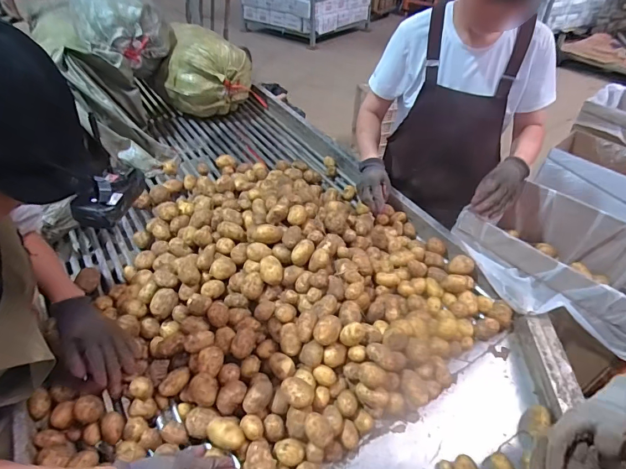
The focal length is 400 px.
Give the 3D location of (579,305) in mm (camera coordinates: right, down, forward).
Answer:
(561, 148, 836)

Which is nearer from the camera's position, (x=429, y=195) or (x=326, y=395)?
(x=326, y=395)

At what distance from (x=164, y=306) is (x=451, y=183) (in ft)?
2.650

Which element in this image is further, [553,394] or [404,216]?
[404,216]

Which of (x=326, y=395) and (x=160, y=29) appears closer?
(x=326, y=395)

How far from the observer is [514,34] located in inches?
37.03

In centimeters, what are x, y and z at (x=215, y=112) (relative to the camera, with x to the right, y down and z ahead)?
(-36.3, -45.2, 147.2)

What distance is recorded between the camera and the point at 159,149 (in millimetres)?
1222

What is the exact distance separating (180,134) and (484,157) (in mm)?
1012

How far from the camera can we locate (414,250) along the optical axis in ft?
3.162

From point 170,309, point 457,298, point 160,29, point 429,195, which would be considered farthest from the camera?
point 160,29

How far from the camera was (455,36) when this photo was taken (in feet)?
3.131

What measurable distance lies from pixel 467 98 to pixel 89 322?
0.971 m

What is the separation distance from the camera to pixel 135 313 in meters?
0.770

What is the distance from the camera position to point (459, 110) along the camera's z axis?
102.1cm

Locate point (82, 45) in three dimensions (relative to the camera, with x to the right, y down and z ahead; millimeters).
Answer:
(-729, -598, 1254)

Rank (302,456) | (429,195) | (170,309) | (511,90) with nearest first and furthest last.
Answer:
(302,456) < (170,309) < (511,90) < (429,195)

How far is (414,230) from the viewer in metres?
1.074

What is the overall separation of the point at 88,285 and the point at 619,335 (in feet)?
3.678

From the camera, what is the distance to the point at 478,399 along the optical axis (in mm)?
753

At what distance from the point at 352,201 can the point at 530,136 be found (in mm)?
486

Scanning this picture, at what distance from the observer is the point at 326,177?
123.5cm

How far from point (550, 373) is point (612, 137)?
1.152 meters
